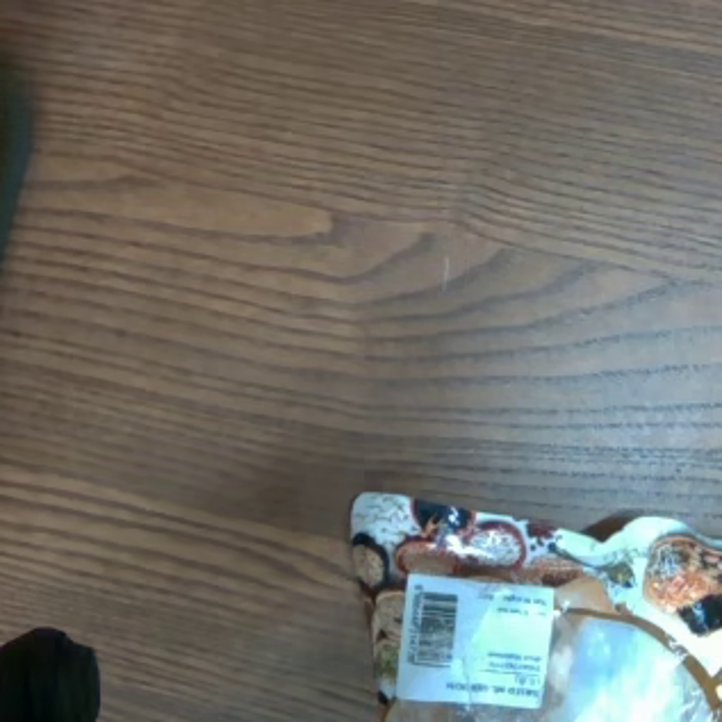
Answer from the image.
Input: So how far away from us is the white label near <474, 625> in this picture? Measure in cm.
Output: 24.0
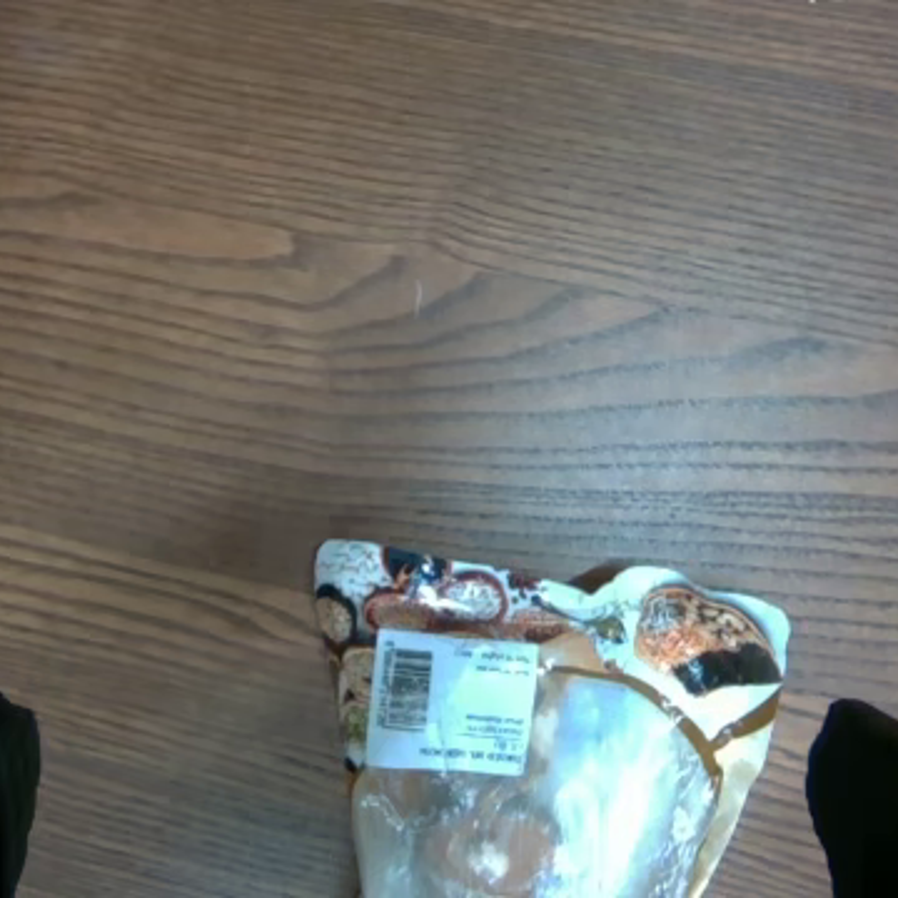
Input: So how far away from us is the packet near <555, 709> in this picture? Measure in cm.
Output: 24.8
